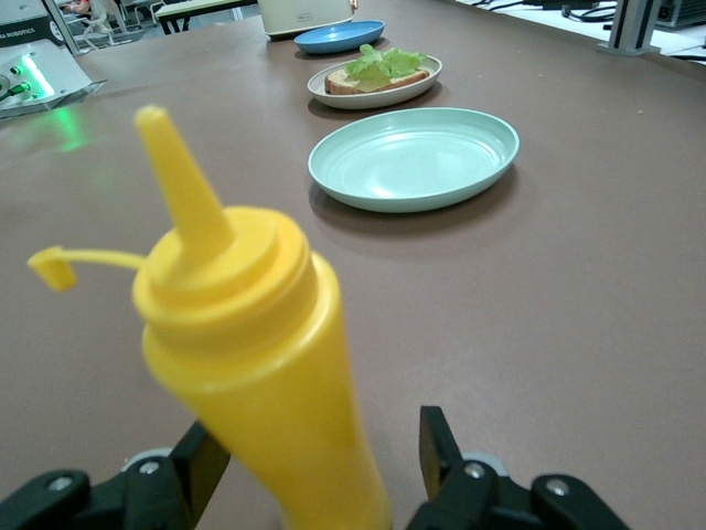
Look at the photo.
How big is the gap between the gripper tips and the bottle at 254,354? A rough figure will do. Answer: 0.09m
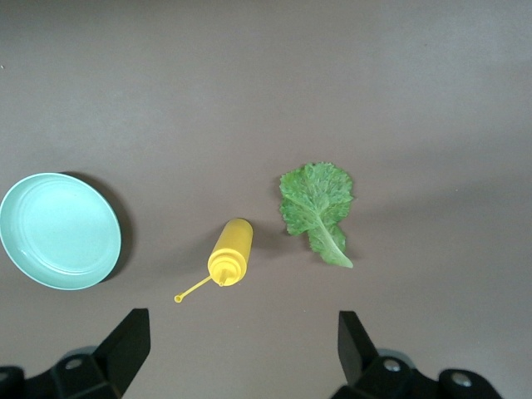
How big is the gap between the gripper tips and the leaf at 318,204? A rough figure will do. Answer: 0.34m
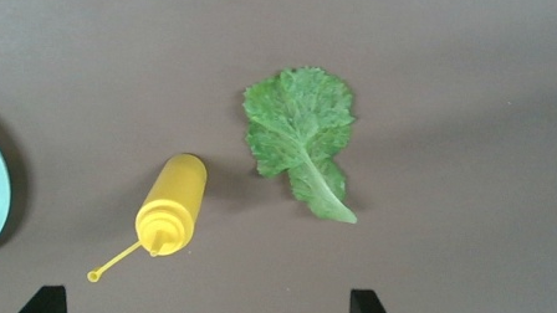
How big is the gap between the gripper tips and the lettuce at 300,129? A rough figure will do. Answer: 0.34m
